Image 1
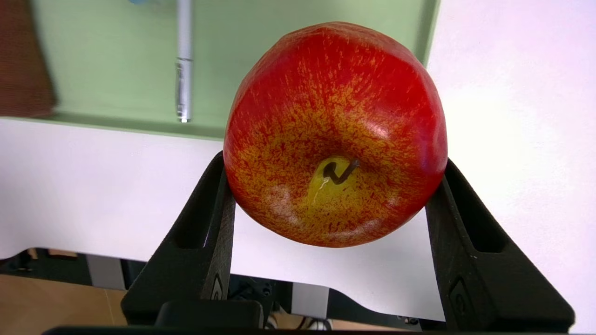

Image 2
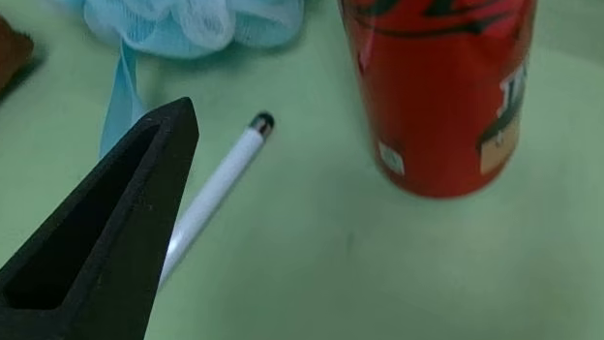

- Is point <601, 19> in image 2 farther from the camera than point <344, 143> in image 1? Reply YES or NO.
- YES
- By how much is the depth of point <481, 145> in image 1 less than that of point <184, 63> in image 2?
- 6.6 centimetres
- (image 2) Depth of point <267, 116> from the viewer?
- 26.0 centimetres
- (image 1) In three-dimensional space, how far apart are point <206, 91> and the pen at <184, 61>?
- 2.6 centimetres
